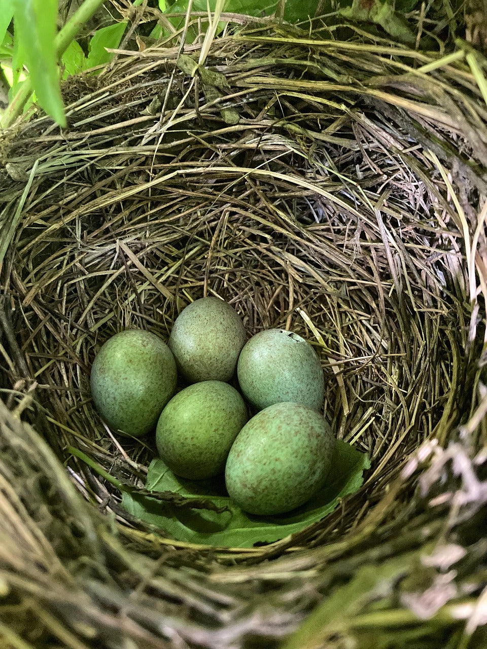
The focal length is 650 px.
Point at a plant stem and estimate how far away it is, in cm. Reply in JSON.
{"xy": [95, 466], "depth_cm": 14.7}
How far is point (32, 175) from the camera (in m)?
0.159
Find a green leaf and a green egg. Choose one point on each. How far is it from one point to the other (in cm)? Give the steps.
Green leaf: at (235, 516), depth ≈ 15.3 cm
Green egg: at (279, 459), depth ≈ 14.2 cm
Difference across the image ≈ 1.9 cm
Depth difference = 15.3 - 14.2 = 1.1 cm
Total distance = sqrt(difference across the image^2 + depth difference^2) = sqrt(1.9^2 + 1.1^2) = 2.2 cm
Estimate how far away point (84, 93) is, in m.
0.166
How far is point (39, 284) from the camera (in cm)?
16.4
